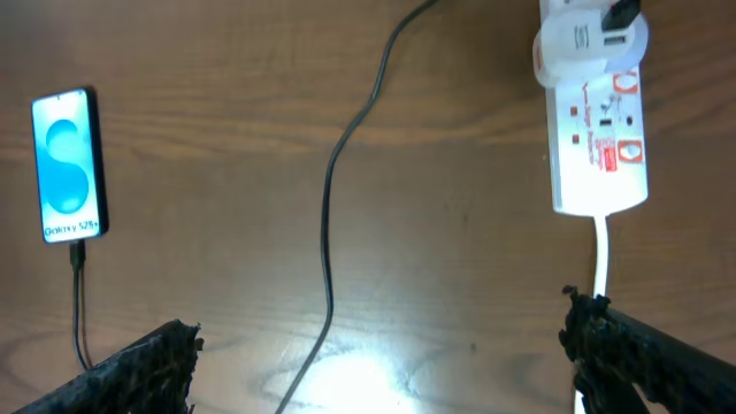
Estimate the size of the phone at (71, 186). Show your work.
Actual span ≈ 15.6 cm
Edges: (62, 93), (76, 239)
Apparent span = √((76 - 62)² + (239 - 93)²) = 147 px
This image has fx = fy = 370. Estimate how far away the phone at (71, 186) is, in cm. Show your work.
Distance from the camera = focal length · actual span / apparent span = 370 · 15.6 / 147 = 39.3 cm
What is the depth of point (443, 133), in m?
0.330
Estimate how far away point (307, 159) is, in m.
0.351
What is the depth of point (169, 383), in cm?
8.4
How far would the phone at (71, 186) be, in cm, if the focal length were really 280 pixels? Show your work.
Distance from the camera = focal length · actual span / apparent span = 280 · 15.6 / 147 = 29.7 cm
